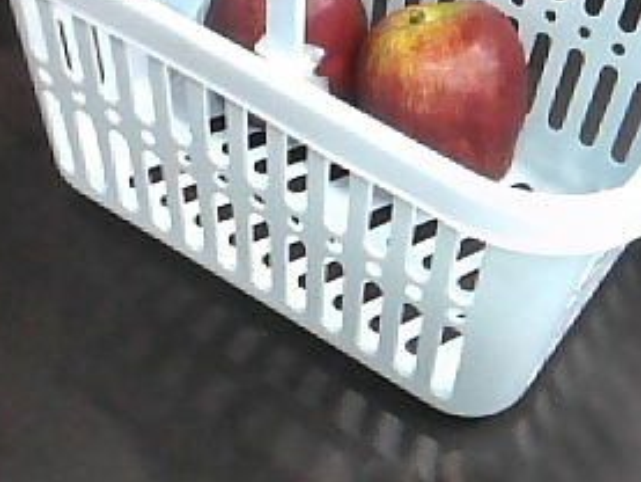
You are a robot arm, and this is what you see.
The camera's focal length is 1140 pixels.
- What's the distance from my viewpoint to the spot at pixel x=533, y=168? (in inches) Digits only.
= 20.3
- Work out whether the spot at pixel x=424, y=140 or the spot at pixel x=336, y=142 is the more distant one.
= spot at pixel x=424, y=140
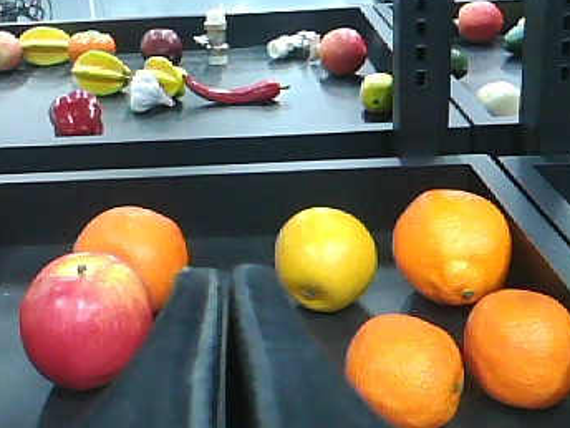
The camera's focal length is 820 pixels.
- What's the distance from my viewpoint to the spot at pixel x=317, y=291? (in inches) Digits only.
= 26.6
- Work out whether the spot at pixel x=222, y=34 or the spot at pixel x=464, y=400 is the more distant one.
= spot at pixel x=222, y=34
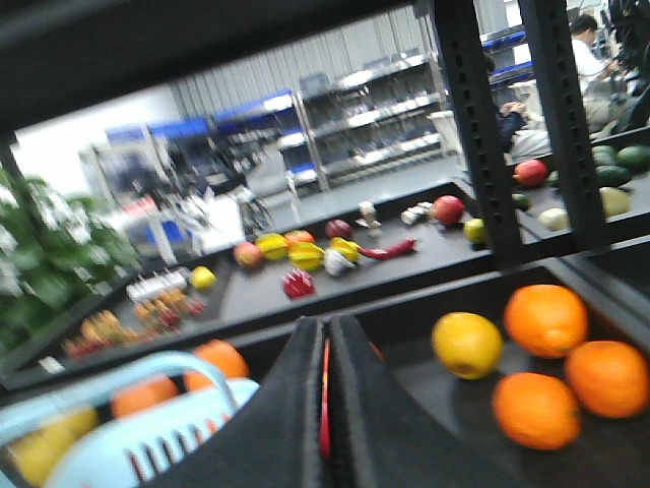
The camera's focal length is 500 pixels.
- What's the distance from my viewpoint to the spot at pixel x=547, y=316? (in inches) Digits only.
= 24.7
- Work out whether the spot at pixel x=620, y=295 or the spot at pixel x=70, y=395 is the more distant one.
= spot at pixel x=620, y=295
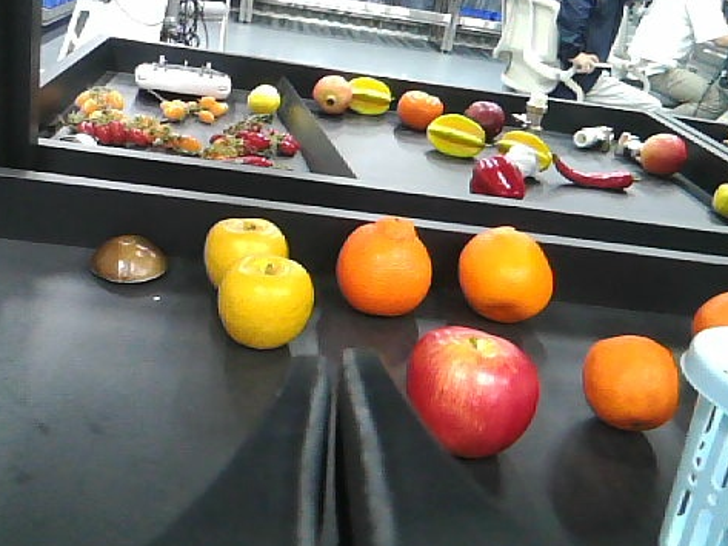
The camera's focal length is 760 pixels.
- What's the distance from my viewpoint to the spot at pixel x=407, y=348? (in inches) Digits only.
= 28.4
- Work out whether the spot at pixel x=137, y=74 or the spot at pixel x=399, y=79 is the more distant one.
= spot at pixel x=399, y=79
